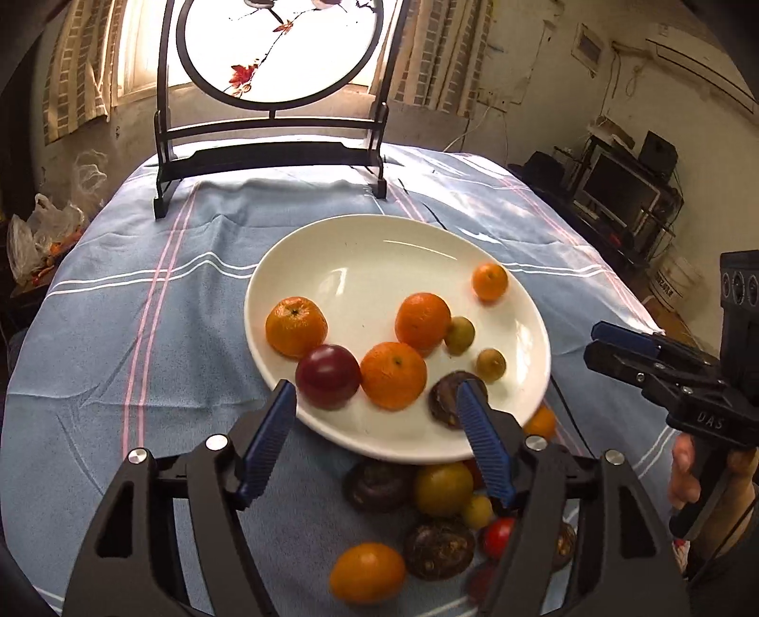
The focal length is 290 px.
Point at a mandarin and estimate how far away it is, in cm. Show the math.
Location: (393, 375)
Endpoints: (368, 351), (416, 399)
Apparent span = sqrt((416 - 368)^2 + (399 - 351)^2) = 68 px
Actual span: about 4.5 cm
Distance = focal length * actual span / apparent span = 290 * 4.5 / 68 = 19.2 cm
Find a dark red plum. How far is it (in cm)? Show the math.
Location: (328, 376)
Endpoints: (303, 399), (354, 356)
Apparent span = sqrt((354 - 303)^2 + (399 - 356)^2) = 67 px
Actual span: about 4.0 cm
Distance = focal length * actual span / apparent span = 290 * 4.0 / 67 = 17.3 cm
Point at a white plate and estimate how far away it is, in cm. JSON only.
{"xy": [361, 252], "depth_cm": 29.3}
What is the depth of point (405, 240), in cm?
31.2
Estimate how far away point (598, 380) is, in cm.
24.4
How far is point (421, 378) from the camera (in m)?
0.185
